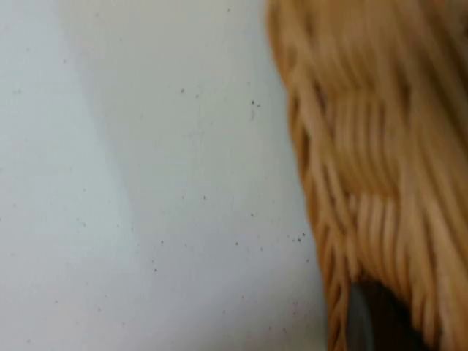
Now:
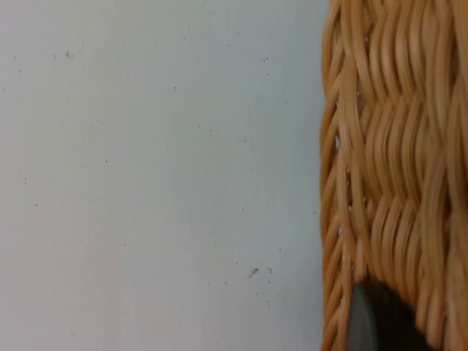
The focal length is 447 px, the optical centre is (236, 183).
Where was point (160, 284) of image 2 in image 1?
out of view
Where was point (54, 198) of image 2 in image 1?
out of view
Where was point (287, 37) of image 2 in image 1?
hidden
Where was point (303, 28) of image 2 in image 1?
hidden
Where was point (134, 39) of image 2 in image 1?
[63, 304]
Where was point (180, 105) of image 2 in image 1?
out of view
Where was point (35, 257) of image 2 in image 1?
out of view
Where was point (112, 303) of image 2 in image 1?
out of view
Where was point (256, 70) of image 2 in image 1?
[296, 256]
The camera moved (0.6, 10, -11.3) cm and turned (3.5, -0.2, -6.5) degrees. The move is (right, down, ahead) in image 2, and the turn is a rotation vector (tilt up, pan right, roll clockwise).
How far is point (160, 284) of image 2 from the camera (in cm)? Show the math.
Same point in image 1: out of view, so can't triangulate
Depth by eye: about 22.6 cm
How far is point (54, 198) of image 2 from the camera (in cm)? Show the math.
Same point in image 1: out of view, so can't triangulate
Depth by eye: about 19.8 cm
